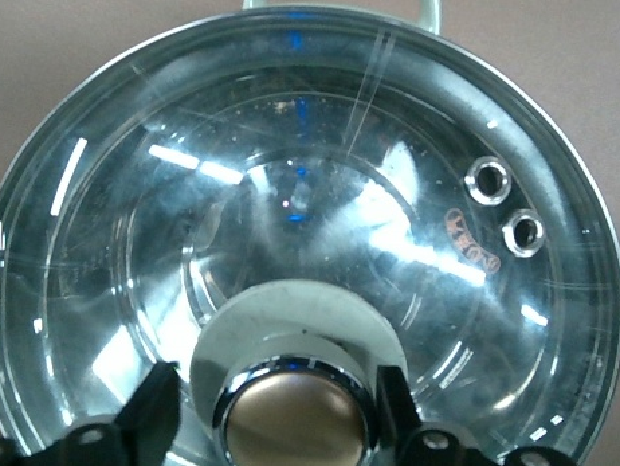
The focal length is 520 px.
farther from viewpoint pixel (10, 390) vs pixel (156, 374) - pixel (10, 390)
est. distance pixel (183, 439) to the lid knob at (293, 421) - 8 centimetres
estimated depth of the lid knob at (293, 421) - 14 centimetres
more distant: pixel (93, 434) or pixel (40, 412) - pixel (40, 412)
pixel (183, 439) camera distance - 20 centimetres
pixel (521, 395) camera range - 21 centimetres
